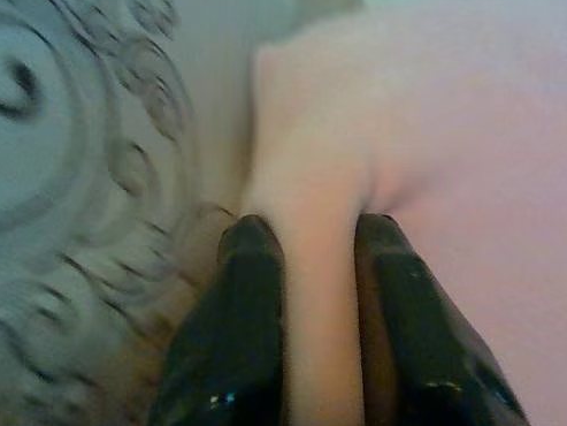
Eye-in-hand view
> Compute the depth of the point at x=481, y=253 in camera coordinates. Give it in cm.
About 10.0 cm from the camera.
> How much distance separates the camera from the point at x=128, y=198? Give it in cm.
Approximately 9.8 cm.
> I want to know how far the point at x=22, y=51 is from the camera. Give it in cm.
Around 8.0 cm.
